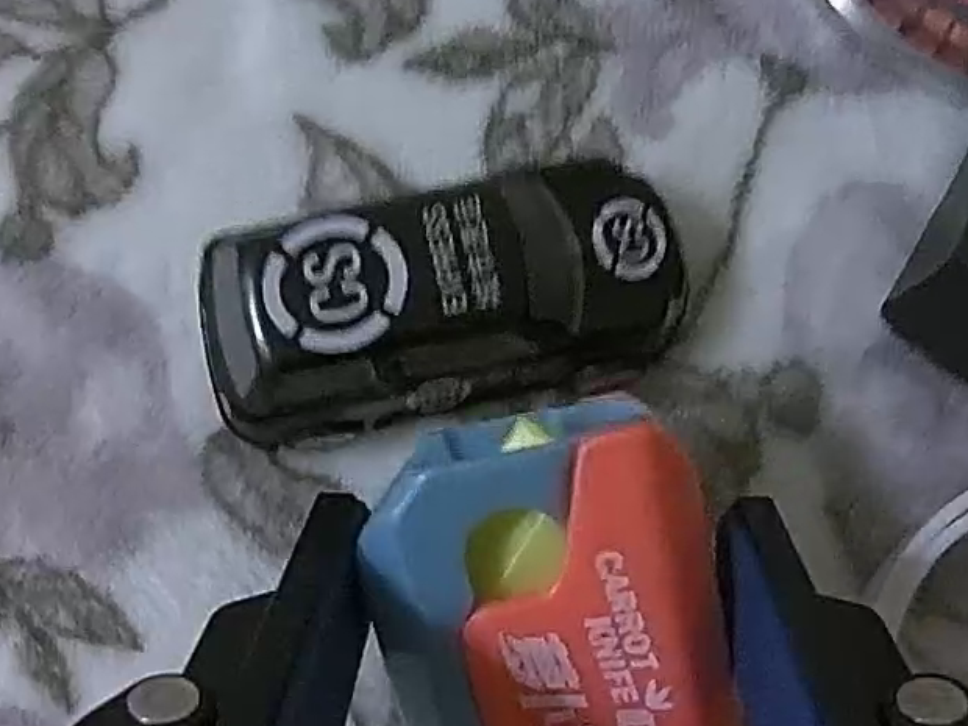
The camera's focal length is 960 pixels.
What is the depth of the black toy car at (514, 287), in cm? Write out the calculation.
Actual size ≈ 6.9 cm
Endpoints: (205, 342), (681, 258)
Size in the image = √((681 - 205)² + (342 - 258)²) = 483 px
Depth = focal length × actual size / size in the image = 960 × 6.9 / 483 = 13.7 cm
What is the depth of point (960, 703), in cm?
7.3
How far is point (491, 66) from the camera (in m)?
0.161
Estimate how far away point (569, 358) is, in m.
0.136
